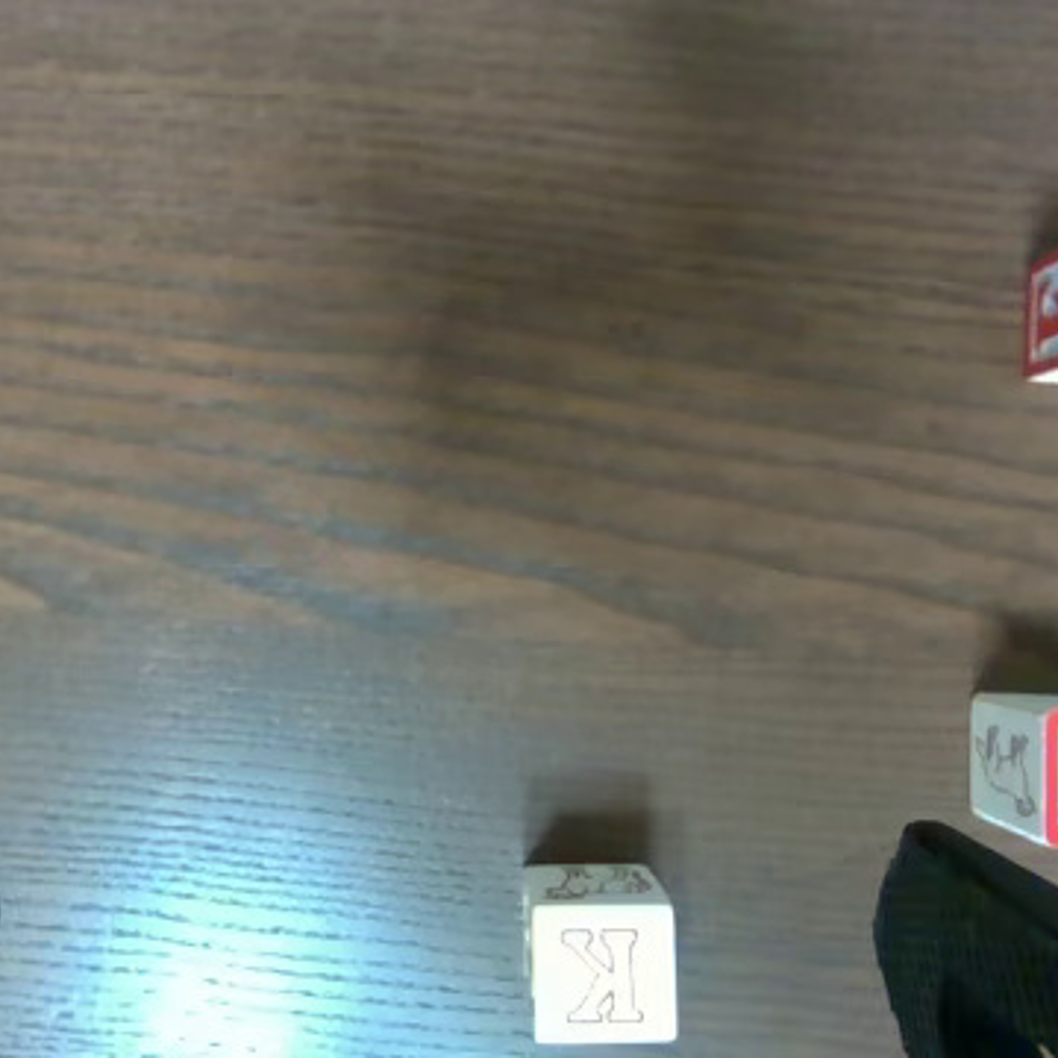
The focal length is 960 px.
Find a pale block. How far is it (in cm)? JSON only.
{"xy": [601, 915], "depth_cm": 20.4}
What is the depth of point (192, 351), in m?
0.242
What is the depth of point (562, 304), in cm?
24.1
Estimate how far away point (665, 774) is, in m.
0.235
